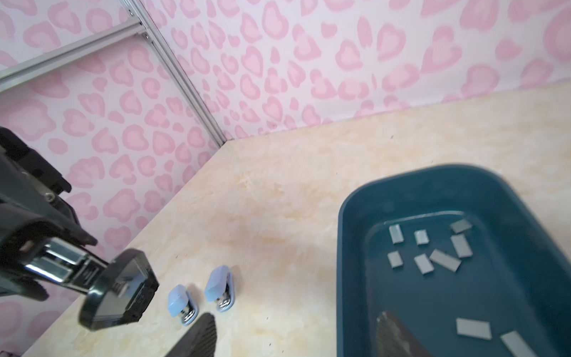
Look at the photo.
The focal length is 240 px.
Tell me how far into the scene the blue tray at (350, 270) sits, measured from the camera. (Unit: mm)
Depth: 245 mm.
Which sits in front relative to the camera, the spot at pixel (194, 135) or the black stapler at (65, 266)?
The closer one is the black stapler at (65, 266).
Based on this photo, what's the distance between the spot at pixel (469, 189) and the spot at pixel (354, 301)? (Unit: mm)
It's about 172 mm.
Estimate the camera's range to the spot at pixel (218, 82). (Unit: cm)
That's 78.1 cm.
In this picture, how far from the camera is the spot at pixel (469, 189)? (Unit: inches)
Around 10.1 in.
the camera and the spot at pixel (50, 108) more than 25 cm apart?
yes
